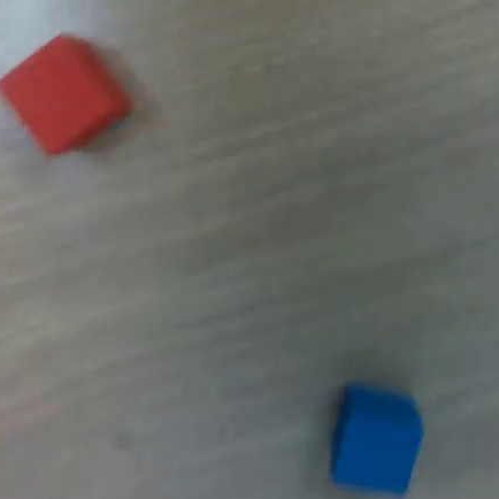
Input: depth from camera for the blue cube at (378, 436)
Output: 9.3 inches
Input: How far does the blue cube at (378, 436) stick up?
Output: 0.9 inches
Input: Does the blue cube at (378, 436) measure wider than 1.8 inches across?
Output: no
